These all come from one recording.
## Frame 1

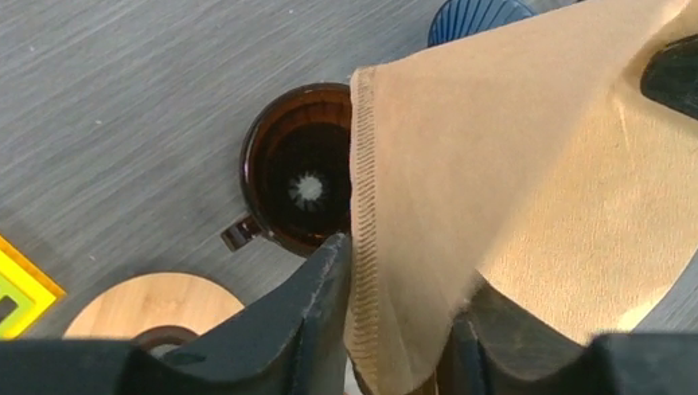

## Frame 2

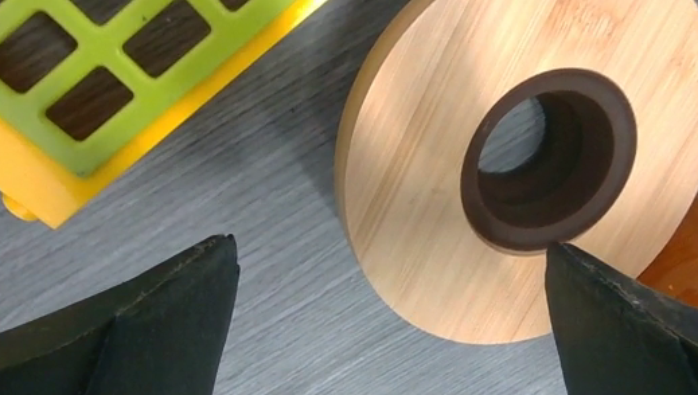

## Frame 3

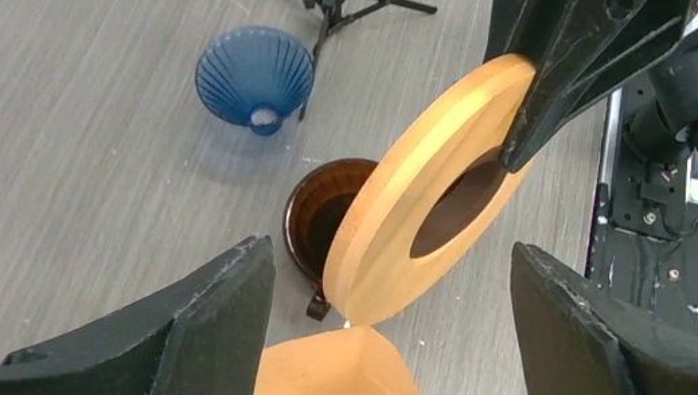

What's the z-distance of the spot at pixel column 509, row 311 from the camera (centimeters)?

Approx. 50 cm

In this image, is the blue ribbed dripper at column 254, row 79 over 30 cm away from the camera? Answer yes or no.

Yes

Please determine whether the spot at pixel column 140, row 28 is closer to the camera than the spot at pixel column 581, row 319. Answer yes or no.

No

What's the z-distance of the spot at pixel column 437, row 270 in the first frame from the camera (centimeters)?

Approx. 12 cm

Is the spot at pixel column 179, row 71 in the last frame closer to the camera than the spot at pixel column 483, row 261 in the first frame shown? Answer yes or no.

No

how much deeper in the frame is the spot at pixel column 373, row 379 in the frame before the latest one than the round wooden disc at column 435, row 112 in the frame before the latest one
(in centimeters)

Approx. 8 cm

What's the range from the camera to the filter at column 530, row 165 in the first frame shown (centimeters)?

Approx. 12 cm

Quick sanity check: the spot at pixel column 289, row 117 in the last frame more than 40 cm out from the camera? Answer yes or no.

Yes

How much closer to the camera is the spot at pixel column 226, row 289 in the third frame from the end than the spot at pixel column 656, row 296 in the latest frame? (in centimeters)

10 cm

